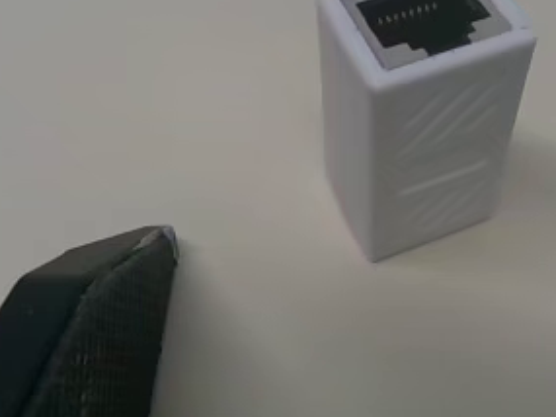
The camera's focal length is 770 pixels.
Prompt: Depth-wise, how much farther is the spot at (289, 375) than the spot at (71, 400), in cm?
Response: ~2.5 cm

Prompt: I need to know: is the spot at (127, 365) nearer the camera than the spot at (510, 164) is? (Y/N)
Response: Y

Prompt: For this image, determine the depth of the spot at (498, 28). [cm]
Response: ~8.1 cm

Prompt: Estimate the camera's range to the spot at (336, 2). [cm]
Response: ~8.5 cm

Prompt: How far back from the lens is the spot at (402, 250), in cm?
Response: ~10.3 cm

